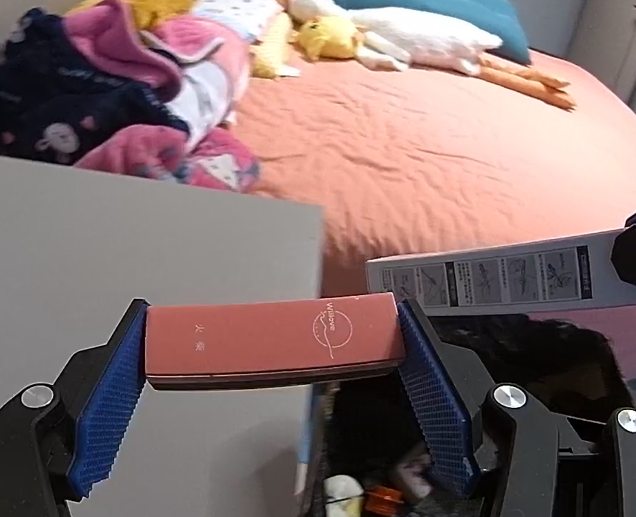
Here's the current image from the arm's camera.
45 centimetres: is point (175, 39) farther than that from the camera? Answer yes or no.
yes
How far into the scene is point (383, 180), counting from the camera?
90.4 centimetres
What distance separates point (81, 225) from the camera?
31.2 centimetres
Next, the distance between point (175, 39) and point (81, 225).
53.7 centimetres
